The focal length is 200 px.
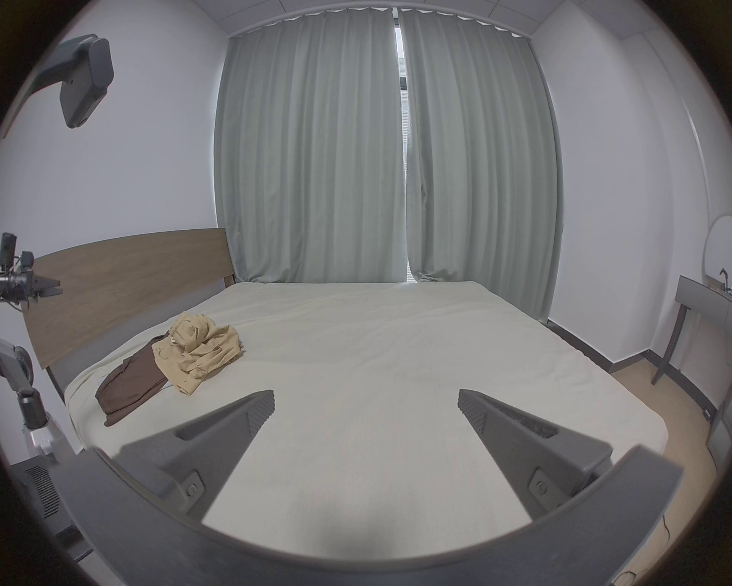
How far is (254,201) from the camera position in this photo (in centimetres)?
132.9

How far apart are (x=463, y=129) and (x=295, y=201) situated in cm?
132.6

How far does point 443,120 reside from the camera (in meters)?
1.041

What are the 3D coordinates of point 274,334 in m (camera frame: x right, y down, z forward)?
(-0.355, 0.160, 0.721)

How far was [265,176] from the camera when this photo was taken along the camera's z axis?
124.5 centimetres

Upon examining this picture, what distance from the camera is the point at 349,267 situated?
4.856ft

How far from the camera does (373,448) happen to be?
12.10 inches

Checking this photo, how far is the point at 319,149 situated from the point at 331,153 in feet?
0.297

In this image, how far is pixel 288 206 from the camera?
51.89 inches

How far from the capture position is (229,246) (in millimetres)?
1397

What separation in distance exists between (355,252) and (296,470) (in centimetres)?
133.2

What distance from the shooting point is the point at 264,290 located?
1299 mm

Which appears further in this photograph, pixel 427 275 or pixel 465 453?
pixel 427 275

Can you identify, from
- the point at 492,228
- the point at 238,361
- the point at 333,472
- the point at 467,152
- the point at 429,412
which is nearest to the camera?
the point at 333,472

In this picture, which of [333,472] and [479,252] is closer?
[333,472]

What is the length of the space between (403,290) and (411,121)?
46.85 inches

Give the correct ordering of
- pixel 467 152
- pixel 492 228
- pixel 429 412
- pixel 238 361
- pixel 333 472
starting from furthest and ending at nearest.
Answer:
pixel 492 228 → pixel 467 152 → pixel 238 361 → pixel 429 412 → pixel 333 472

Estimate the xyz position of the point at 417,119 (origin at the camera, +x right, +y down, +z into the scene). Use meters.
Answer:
(0.359, -1.211, 1.076)

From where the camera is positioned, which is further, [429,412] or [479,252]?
[479,252]

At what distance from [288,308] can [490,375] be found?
925 mm

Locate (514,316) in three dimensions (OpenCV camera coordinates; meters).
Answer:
(0.729, 0.110, 0.824)

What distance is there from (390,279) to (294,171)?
1.067 metres

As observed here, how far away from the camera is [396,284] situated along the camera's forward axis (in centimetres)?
141.1
